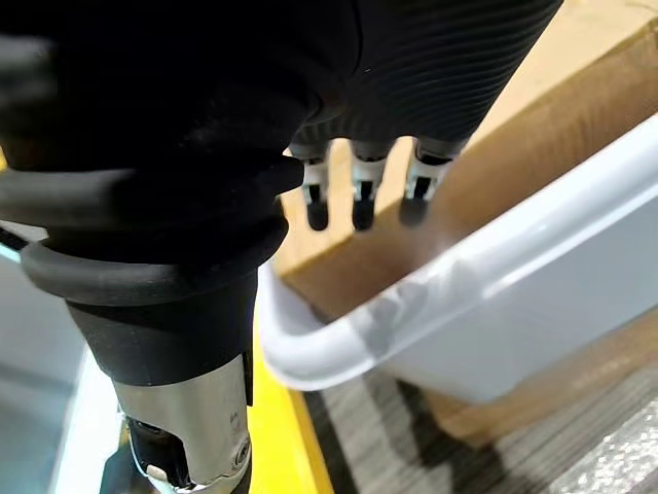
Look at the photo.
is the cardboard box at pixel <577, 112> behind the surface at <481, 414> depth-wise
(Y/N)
N

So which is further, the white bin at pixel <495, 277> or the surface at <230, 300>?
The white bin at pixel <495, 277>

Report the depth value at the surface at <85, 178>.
Approx. 0.044 metres

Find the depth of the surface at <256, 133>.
Approx. 0.054 metres

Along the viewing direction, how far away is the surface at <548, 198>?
Approx. 0.140 metres

